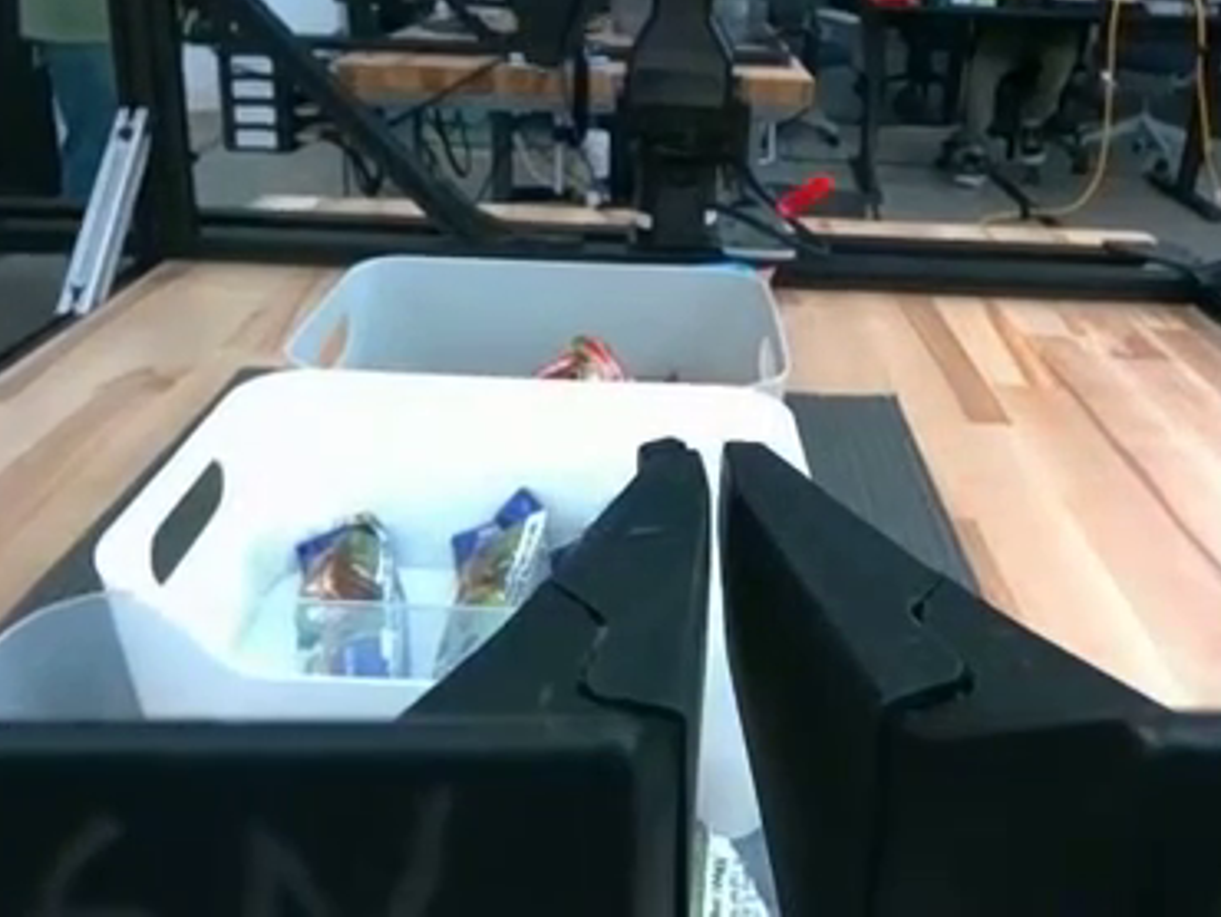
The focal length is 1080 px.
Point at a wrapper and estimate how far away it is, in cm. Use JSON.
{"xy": [354, 625], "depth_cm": 34.1}
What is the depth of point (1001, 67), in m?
4.21
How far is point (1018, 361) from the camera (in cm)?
63.9
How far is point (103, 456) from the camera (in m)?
0.49
